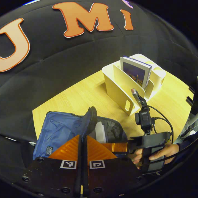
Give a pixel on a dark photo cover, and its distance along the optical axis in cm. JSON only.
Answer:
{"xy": [134, 74], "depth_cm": 41.9}

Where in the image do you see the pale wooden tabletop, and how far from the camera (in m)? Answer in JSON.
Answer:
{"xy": [80, 99], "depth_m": 0.584}

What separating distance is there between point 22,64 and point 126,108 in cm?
64.3

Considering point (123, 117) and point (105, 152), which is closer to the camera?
point (105, 152)

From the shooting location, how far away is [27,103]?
1.604ft

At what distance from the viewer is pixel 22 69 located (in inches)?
12.51

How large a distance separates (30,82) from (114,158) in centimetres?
57.8

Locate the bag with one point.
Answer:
(89, 121)

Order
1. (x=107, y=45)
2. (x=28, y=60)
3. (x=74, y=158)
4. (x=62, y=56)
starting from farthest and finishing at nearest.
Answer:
(x=107, y=45) → (x=62, y=56) → (x=28, y=60) → (x=74, y=158)

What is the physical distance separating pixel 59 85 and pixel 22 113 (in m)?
0.384

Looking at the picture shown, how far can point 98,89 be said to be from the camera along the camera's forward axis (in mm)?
624

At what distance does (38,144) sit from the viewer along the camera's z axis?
0.266m

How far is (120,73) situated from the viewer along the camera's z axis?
1.538 feet

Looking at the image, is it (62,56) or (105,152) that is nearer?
(105,152)

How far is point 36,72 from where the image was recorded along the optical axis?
39.9cm

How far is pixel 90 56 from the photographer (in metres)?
0.565

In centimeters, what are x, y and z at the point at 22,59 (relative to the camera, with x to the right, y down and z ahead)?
(-37.6, -24.5, 27.7)

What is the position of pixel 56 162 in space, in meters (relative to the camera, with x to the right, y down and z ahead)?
(-0.035, 0.069, 0.055)

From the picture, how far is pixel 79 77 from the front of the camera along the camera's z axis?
25.79 inches

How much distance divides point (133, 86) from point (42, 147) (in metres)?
0.546
